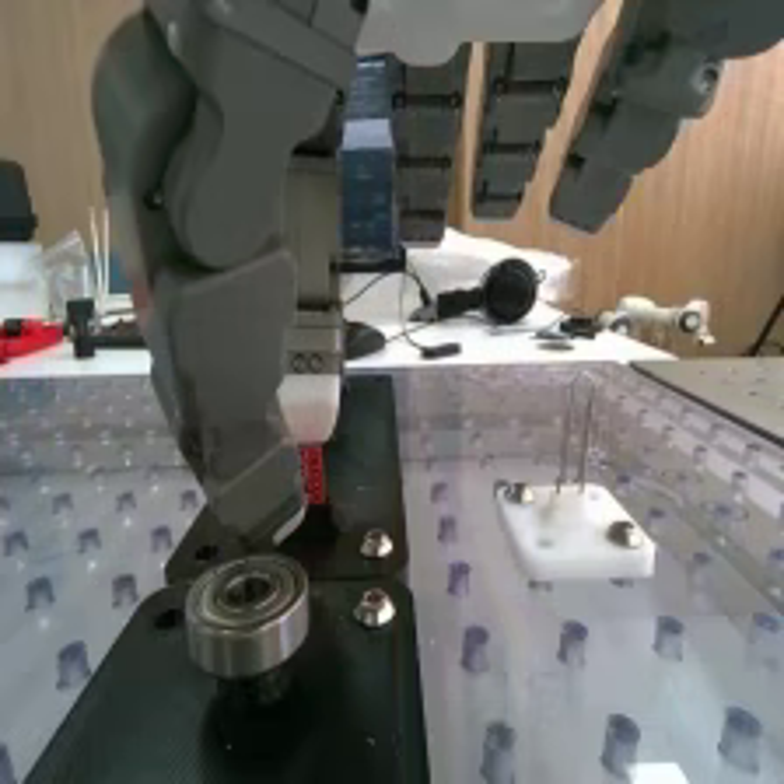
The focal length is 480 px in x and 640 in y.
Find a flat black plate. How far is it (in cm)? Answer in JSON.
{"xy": [344, 701], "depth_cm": 9.3}
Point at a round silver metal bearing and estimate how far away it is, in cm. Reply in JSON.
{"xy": [250, 617], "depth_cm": 9.0}
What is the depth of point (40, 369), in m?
0.70
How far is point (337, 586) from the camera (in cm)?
12.6
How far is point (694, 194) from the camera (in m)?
2.64
